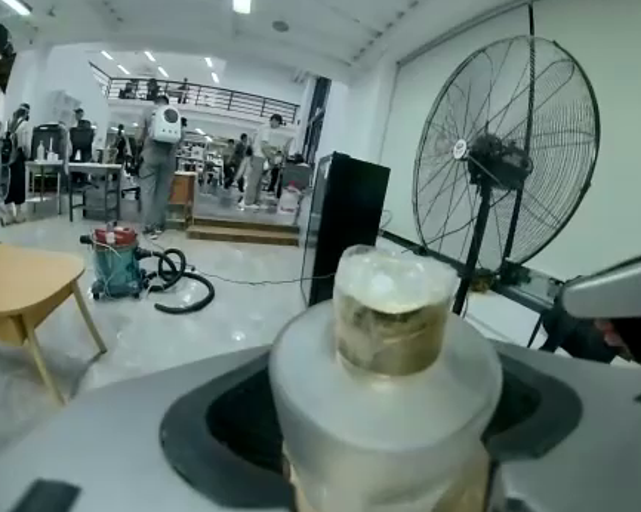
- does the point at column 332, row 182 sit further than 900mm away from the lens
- yes
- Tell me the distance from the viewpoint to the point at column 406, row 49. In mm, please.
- 1813mm
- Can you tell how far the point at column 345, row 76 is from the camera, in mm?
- 3031mm
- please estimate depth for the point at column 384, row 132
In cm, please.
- 241cm
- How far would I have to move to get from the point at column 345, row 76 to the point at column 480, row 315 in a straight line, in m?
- 3.94m
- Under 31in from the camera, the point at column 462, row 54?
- no
